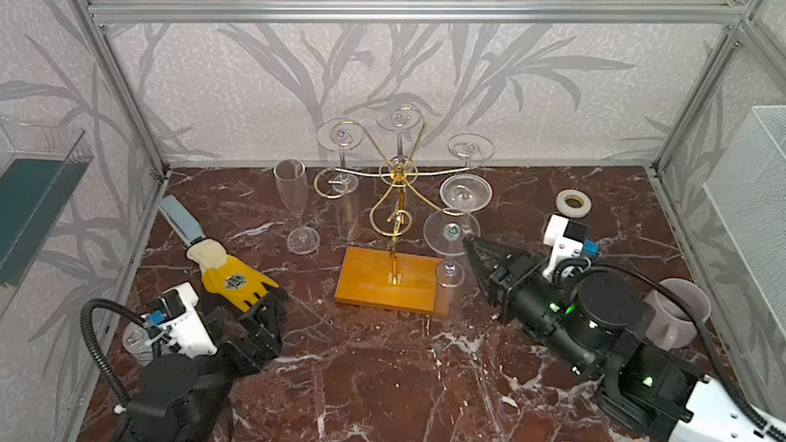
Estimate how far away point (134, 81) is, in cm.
109.4
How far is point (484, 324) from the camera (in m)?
0.978
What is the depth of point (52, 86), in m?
0.905
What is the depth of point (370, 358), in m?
0.940
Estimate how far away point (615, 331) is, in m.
0.495
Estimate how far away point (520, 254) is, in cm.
61.9
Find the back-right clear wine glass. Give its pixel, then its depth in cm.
(473, 150), 80.2 cm
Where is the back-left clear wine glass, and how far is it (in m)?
(341, 135), 0.801 m
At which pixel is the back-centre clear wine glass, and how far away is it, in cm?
(398, 117), 82.7 cm
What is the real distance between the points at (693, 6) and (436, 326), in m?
0.749
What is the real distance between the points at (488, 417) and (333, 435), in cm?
25.5
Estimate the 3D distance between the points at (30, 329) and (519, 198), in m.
0.958
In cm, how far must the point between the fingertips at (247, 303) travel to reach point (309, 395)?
25.4
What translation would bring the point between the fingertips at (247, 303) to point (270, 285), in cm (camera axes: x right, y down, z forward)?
-2.8, 1.4, 27.4
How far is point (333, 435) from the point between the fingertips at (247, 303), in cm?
28.4
